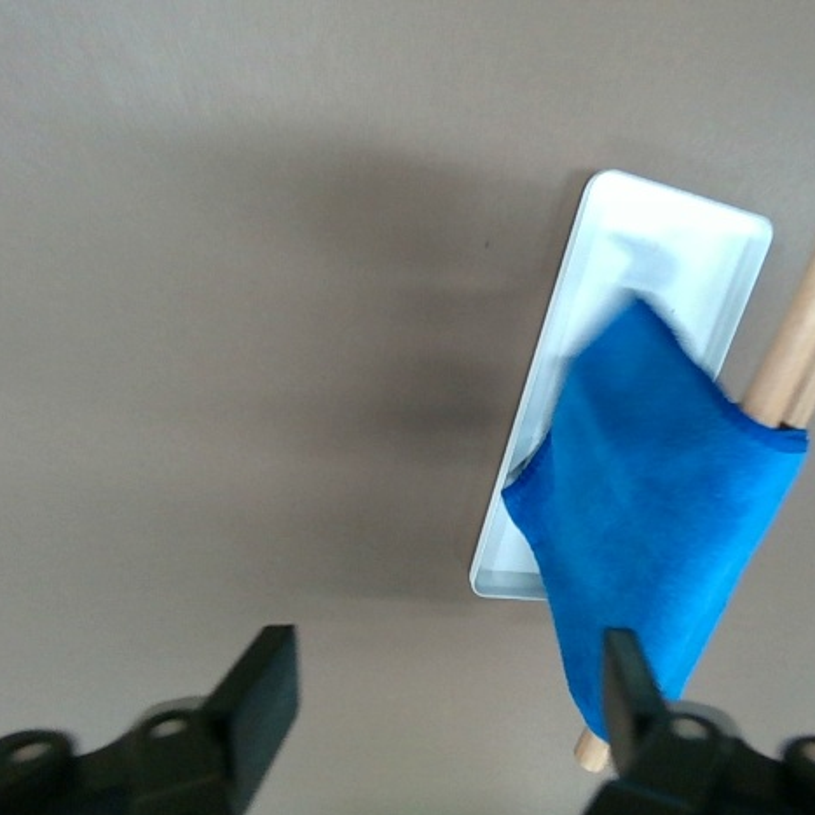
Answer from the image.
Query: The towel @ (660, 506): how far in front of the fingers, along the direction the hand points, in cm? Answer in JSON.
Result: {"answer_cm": 10.0}
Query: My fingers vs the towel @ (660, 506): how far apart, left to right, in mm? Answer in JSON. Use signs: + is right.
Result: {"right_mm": 76}
